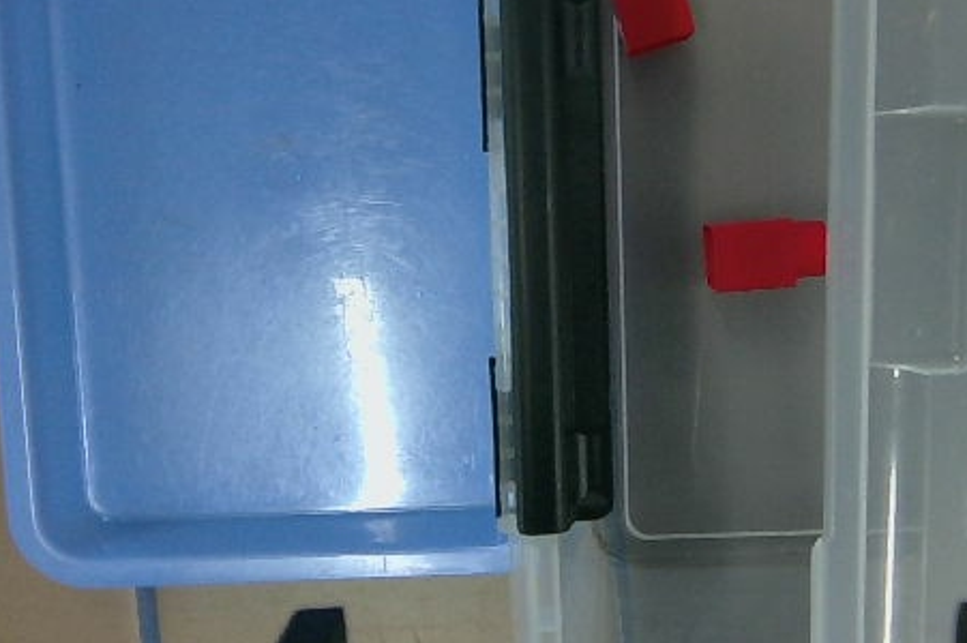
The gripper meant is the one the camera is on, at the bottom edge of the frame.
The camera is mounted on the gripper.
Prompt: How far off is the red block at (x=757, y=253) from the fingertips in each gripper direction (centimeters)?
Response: Right: 6.7 centimetres, then up: 2.9 centimetres, then forward: 29.1 centimetres.

